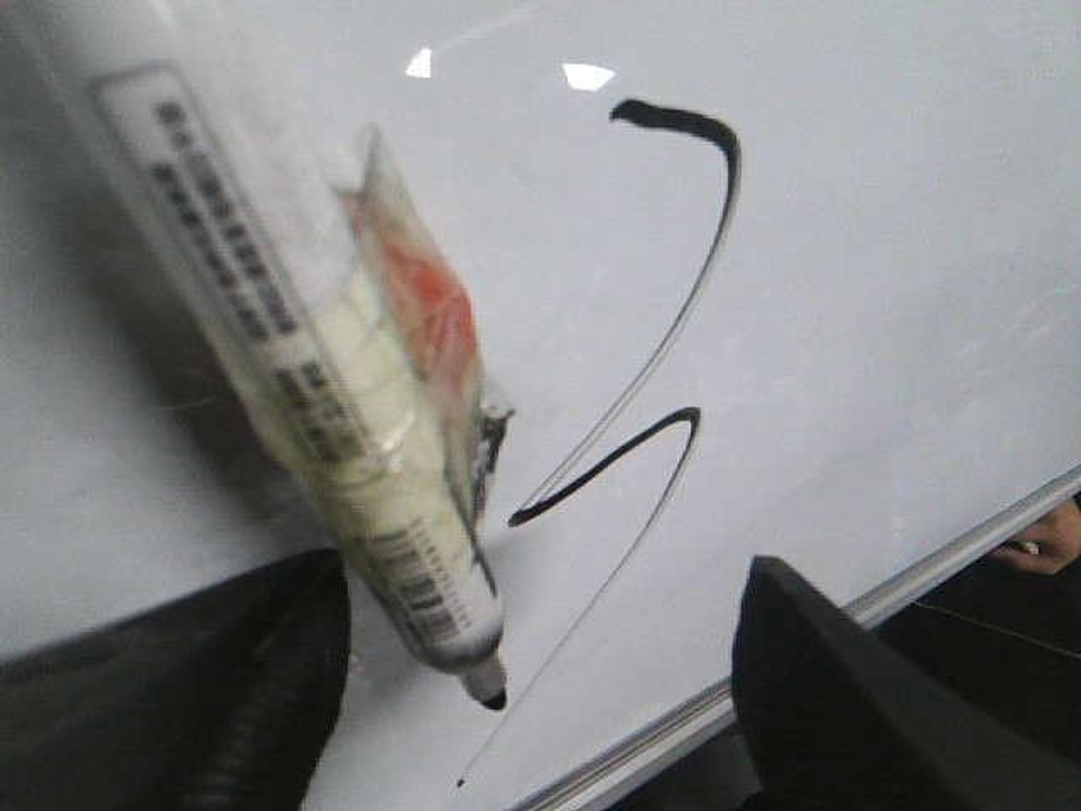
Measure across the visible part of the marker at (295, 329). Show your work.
Actual size: about 1.9 cm
Edges: (226, 372), (376, 281)
Apparent size = sqrt((376 - 226)^2 + (372 - 281)^2) = 175 px
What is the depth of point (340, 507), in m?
0.10
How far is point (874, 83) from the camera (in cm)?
17.8
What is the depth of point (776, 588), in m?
0.10
